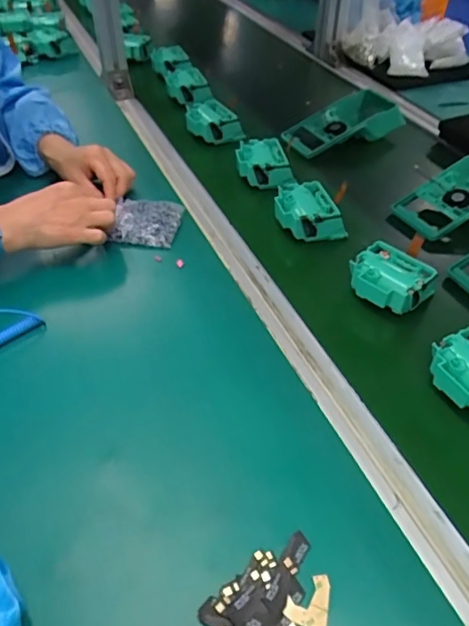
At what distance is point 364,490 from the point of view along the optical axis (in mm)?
396

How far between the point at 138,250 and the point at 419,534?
0.42 m

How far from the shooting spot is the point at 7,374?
0.49 metres

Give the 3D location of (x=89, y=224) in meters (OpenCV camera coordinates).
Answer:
(-0.159, -0.097, 0.566)

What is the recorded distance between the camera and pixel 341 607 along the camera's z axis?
0.34 meters

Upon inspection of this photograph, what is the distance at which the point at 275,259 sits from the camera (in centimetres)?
66.1

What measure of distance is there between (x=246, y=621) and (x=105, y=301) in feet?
1.14

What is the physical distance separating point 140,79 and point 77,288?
0.71m

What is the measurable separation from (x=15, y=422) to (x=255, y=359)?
0.23m

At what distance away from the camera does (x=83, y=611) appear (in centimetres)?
33.3

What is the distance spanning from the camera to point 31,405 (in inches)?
18.72

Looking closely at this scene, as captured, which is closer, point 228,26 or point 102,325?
point 102,325

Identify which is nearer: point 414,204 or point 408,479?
point 408,479

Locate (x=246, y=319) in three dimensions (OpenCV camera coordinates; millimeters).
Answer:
(12, 7, 535)

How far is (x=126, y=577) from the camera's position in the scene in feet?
1.15

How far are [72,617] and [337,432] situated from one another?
236 mm

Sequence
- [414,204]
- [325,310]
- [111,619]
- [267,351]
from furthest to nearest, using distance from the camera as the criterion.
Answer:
[414,204], [325,310], [267,351], [111,619]

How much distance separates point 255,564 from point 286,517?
42mm

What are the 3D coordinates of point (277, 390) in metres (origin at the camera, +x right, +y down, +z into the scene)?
(0.040, 0.071, 0.476)

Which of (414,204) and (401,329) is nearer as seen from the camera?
(401,329)

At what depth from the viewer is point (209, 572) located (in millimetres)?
352

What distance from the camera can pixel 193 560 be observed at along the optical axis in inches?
14.13

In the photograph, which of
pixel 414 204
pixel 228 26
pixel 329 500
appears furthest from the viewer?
pixel 228 26
